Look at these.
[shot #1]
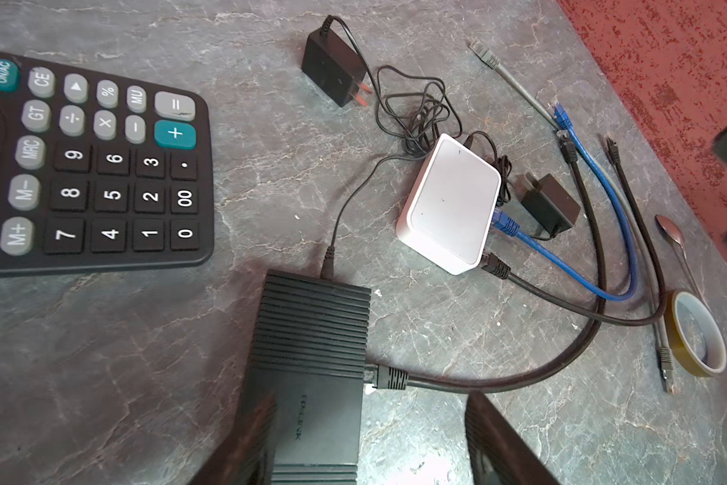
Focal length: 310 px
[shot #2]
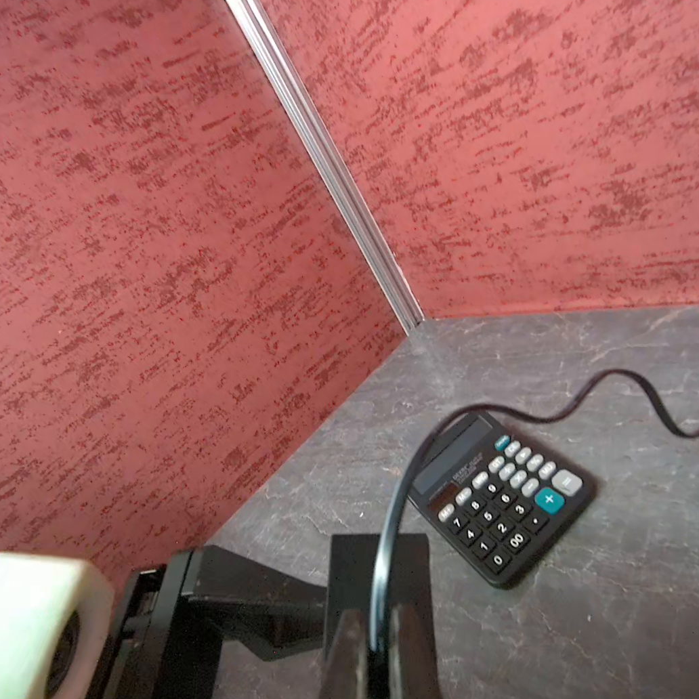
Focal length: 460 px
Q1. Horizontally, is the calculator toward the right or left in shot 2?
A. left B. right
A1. B.

